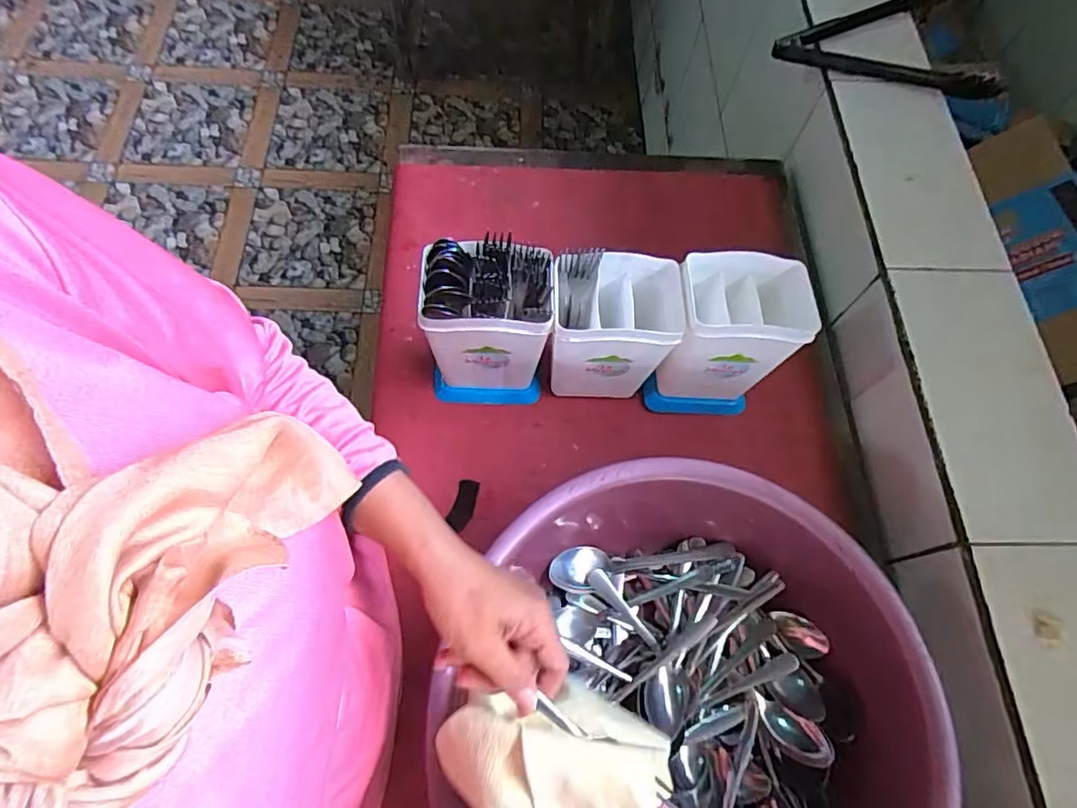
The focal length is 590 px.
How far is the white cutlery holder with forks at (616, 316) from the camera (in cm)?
62.3
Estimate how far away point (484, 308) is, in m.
0.56
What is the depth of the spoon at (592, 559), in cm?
57.4
